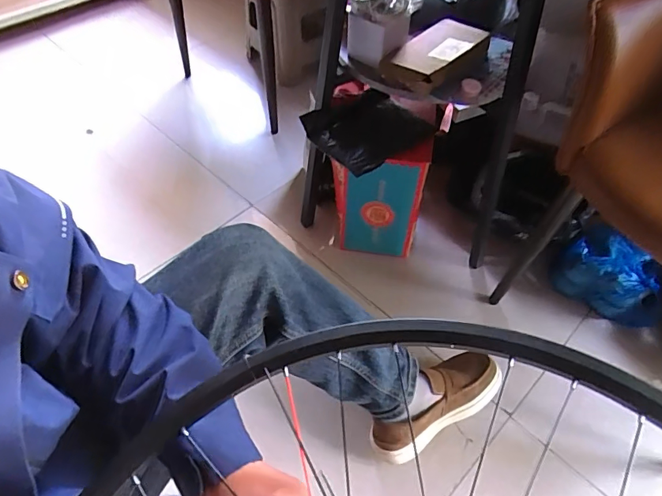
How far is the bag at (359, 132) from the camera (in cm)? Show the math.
Opposite edges: (299, 117), (435, 131)
Real size ≈ 26.5 cm
Apparent size = sqrt((435 - 299)^2 + (131 - 117)^2) = 137 px
Focal length ≈ 450 px
Depth = focal length * real size / apparent size = 450 * 26.5 / 137 = 87.0 cm
